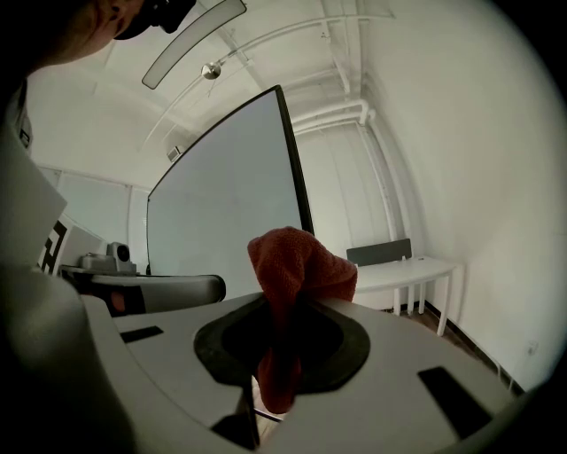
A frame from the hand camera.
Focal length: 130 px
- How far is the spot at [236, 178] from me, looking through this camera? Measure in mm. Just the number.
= 359
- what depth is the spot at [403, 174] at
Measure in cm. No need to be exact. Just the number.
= 138
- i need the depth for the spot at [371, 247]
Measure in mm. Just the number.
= 1444
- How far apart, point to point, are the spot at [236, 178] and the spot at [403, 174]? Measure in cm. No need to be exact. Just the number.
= 209
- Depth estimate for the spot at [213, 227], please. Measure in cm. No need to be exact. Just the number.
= 40
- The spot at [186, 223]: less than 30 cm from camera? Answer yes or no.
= no
